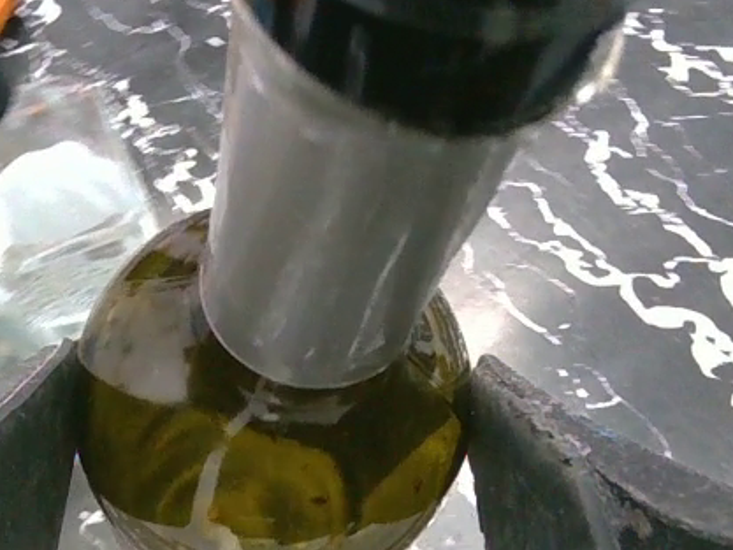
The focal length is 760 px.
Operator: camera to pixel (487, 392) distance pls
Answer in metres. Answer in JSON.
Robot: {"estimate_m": 0.128}
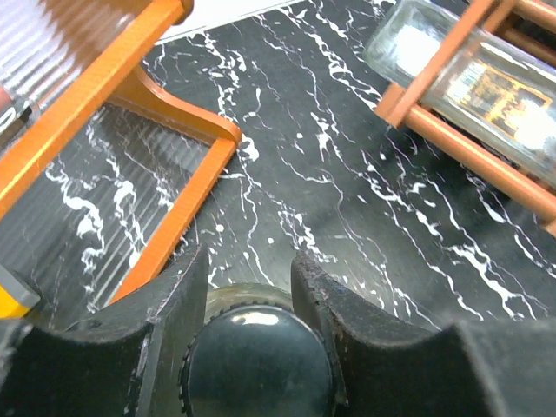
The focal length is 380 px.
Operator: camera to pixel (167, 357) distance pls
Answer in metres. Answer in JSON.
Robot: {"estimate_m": 0.081}
